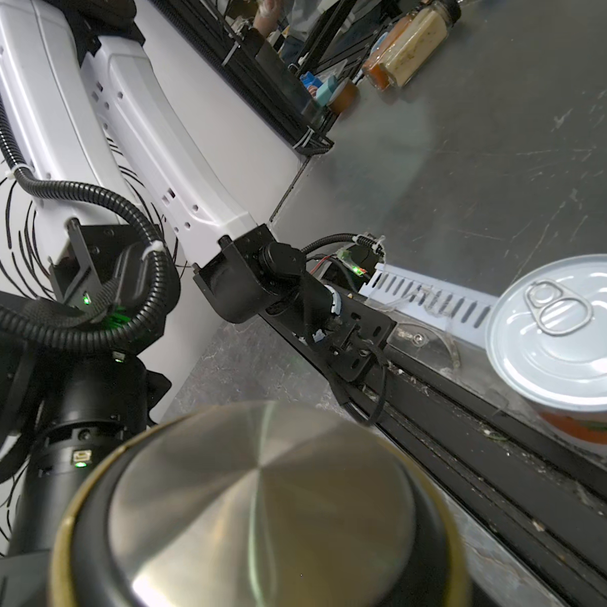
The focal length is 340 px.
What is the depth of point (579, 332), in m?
0.160
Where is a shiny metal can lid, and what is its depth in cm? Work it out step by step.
Position in the image: (599, 327)
Endpoints: (597, 254), (597, 410)
Size in the image = 410 - 254 = 156 px
Actual size ≈ 7.3 cm
Depth = focal length · actual size / size in the image = 340 · 7.3 / 156 = 15.9 cm
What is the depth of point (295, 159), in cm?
66.0
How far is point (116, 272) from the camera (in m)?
0.202
